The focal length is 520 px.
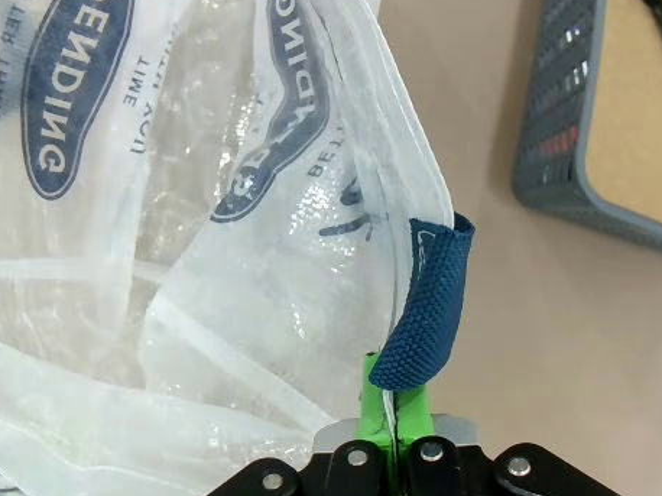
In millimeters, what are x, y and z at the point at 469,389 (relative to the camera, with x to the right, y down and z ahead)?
(98, 100, 352)

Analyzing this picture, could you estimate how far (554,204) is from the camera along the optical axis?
285 millimetres

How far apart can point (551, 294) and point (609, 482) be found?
17.3 cm

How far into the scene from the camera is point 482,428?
353 mm

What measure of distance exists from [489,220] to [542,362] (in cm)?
11.1

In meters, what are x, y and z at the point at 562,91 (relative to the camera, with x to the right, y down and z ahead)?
(0.126, -0.086, 0.257)

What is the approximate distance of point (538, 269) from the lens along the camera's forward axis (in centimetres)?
35.0

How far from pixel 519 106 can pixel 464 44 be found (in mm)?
59

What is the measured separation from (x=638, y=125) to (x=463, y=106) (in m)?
0.144

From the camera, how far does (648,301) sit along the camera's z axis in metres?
0.351

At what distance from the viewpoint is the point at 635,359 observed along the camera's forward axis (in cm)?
35.2

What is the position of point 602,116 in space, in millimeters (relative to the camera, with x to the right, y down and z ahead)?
(202, -100, 347)

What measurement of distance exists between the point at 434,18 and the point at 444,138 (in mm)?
90

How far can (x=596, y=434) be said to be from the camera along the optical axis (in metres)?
0.353

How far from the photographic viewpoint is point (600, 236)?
13.75 inches

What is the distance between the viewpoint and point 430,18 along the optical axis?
34.6 centimetres

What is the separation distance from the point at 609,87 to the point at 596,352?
20.2cm

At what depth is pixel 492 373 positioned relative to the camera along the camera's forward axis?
1.153ft
